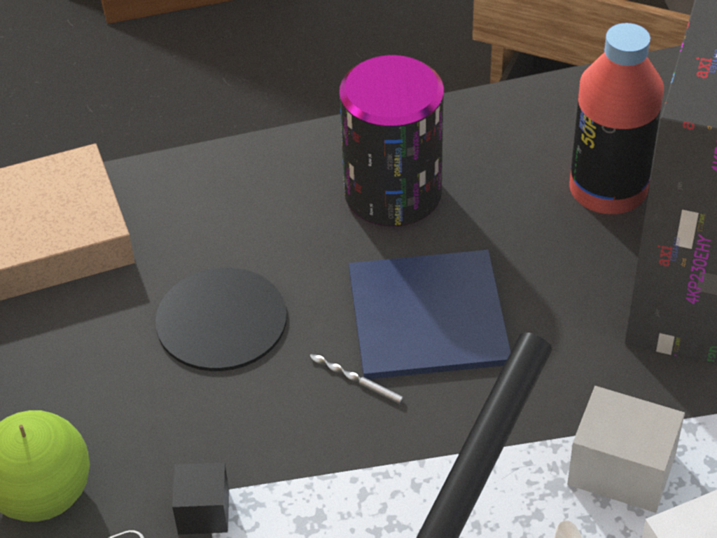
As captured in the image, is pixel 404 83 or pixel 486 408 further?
pixel 404 83

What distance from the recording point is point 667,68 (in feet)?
4.191

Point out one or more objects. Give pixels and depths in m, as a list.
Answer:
- can (392, 139): 1.096 m
- block (624, 448): 0.971 m

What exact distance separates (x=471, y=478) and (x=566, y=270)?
0.937 ft

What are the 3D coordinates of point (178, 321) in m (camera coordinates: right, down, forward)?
(-0.127, 0.037, 1.105)

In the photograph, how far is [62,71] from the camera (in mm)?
2407

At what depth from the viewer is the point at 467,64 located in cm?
239.2

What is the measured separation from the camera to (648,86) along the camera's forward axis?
1.093 m

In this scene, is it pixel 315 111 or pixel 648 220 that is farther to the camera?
pixel 315 111

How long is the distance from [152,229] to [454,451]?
0.301 m

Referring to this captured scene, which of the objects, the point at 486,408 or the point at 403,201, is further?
the point at 403,201

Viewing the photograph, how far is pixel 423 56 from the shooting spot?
2.408 m

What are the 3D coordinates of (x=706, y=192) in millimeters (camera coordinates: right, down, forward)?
(213, -47, 958)

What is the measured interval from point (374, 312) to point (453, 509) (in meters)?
0.251

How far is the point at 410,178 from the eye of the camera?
3.700 feet

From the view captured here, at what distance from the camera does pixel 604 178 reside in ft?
3.751

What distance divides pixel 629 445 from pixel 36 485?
0.368m

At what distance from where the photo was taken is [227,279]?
1131mm
